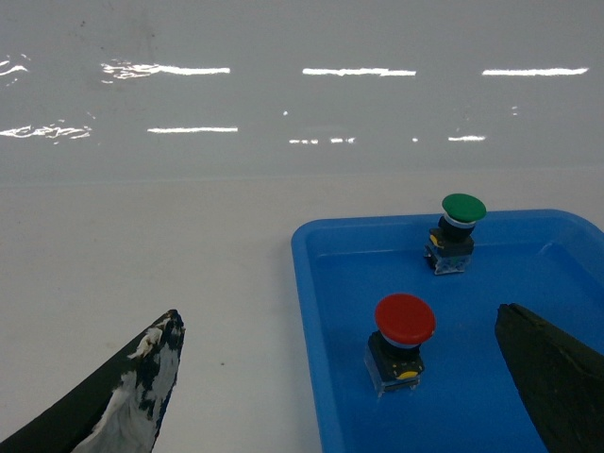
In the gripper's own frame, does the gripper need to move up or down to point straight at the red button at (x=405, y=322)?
Down.
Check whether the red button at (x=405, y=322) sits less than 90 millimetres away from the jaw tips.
No.
